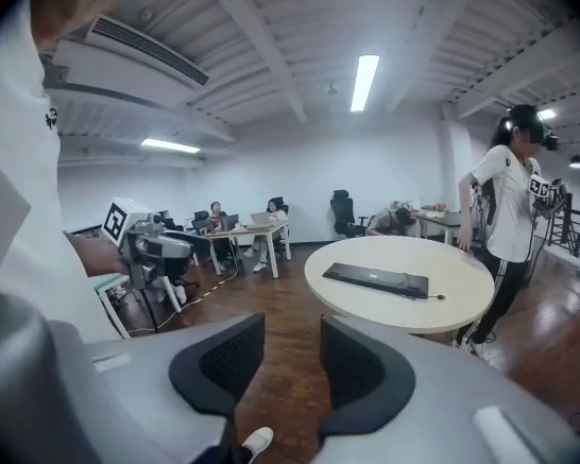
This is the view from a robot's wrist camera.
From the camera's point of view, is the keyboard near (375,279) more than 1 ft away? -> yes
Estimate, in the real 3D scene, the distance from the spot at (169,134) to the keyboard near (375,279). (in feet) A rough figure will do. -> 11
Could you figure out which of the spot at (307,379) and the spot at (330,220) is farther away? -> spot at (330,220)
